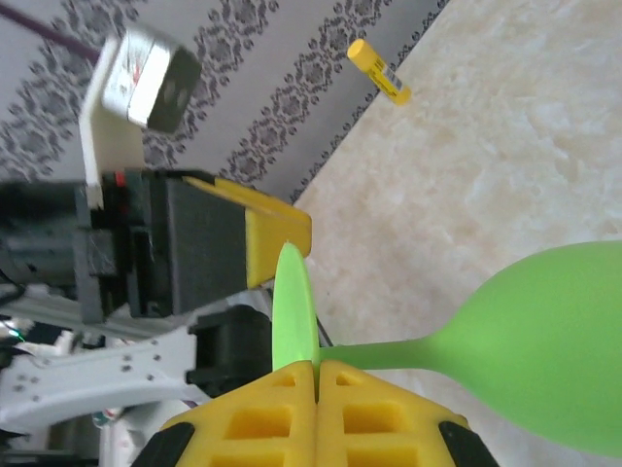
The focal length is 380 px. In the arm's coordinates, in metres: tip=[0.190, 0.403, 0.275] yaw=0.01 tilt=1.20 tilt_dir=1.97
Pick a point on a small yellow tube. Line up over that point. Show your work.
Small yellow tube: pixel (362, 53)
Spot straight below the gripper: (591, 451)
Error right in the picture ≈ -0.066 m
Error up in the picture ≈ 0.415 m
Picture right, in the arm's axes = (cos(yaw), sin(yaw)) = (cos(0.01), sin(0.01)) = (1.000, 0.010)
Picture up, in the arm's axes = (-sin(yaw), cos(yaw)) = (-0.010, 1.000)
Move = error right * picture right + error up * picture up = -0.066 * (1.000, 0.010) + 0.415 * (-0.010, 1.000) = (-0.070, 0.414) m
New position = tip + move = (0.190, 0.403) + (-0.070, 0.414) = (0.120, 0.817) m
Distance to move = sqrt((-0.070)^2 + 0.414^2) = 0.420 m
Lined up already (within 0.02 m)? 0.420 >= 0.02, so no
